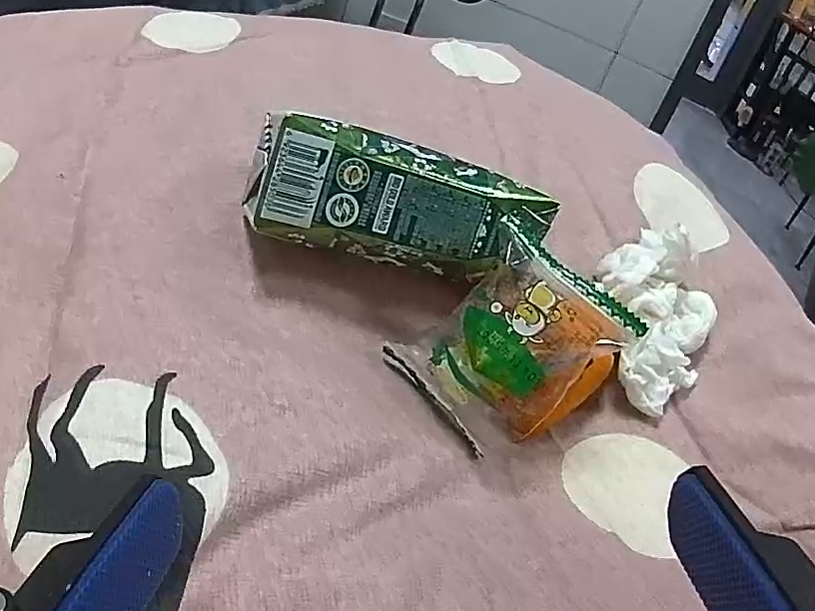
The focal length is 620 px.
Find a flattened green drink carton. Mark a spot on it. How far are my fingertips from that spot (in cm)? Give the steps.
Where the fingertips would meet: at (429, 464), depth ≈ 13.1 cm
Flattened green drink carton: at (396, 201), depth ≈ 22.7 cm
Forward = object depth - fingertip depth = 22.7 - 13.1 = 9.6 cm
Right of the fingertips ≈ -1.3 cm
Down from the fingertips ≈ -7.4 cm
Total distance = sqrt(forward^2 + right^2 + down^2) = sqrt(9.6^2 + (-1.3)^2 + (-7.4)^2) = 12.2 cm
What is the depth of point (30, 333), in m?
0.181
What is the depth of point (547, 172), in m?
0.343
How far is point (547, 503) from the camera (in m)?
0.226
